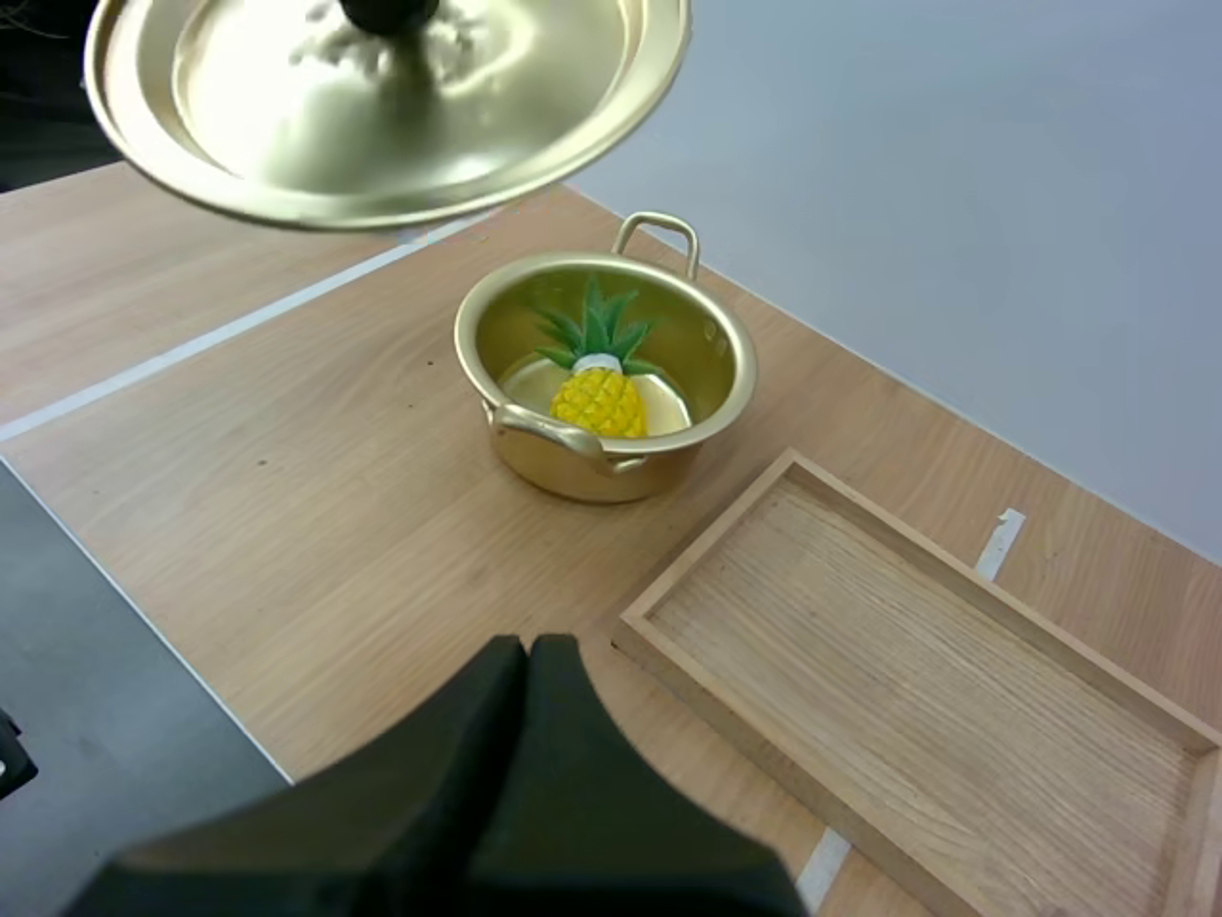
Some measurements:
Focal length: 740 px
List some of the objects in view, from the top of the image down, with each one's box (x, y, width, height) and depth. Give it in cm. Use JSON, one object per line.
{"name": "gold metal pot", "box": [454, 212, 304, 290], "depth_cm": 44.2}
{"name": "yellow toy pineapple", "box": [538, 277, 121, 160], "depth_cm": 39.6}
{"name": "wooden tray", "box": [617, 453, 605, 464], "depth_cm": 34.1}

